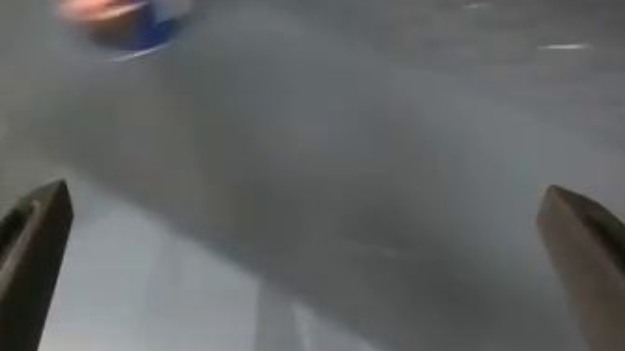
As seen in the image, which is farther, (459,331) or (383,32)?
(383,32)

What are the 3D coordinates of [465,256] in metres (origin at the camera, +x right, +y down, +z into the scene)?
(0.073, 0.040, 0.298)

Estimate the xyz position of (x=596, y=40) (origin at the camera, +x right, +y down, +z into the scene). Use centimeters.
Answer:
(15.2, -7.2, 34.7)

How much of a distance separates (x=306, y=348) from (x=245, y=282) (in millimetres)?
43

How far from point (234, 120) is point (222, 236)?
6.9 cm

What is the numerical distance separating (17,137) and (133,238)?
0.094 metres

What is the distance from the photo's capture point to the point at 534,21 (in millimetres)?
355

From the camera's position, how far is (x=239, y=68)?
351 millimetres

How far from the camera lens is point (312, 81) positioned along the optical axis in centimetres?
34.7

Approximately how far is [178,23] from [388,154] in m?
0.148

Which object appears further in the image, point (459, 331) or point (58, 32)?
point (58, 32)

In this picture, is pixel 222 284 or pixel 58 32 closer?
pixel 222 284

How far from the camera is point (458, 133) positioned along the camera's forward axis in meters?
0.332

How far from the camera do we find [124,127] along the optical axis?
13.06 inches

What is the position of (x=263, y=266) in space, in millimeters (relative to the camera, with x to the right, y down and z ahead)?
(-24, 44, 293)

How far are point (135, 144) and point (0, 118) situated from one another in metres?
0.080

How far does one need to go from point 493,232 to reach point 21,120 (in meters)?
0.259

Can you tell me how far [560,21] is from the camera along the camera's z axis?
1.146 feet

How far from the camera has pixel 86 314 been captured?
10.98 inches

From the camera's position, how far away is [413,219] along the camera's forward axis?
1.009ft

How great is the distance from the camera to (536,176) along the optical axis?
0.322 metres
